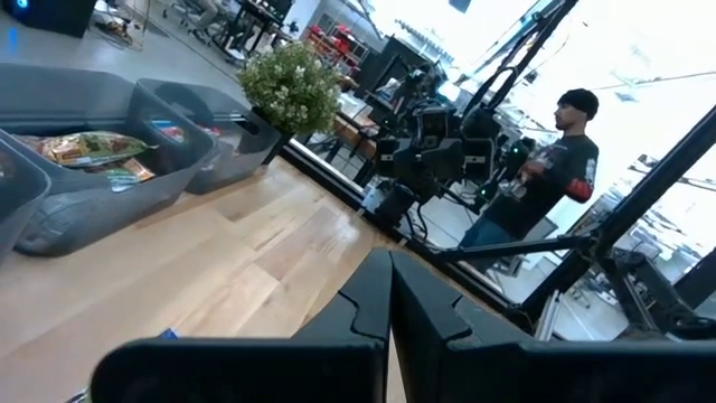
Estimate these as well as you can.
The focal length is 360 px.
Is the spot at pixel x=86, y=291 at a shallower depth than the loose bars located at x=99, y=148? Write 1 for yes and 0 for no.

1

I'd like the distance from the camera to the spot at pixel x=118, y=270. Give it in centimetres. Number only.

29.6

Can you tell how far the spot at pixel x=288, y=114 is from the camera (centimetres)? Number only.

60.7

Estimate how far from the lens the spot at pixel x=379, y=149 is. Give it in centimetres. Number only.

64.7

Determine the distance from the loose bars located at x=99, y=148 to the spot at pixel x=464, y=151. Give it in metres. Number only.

0.470

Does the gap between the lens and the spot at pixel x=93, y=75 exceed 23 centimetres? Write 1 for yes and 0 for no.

1

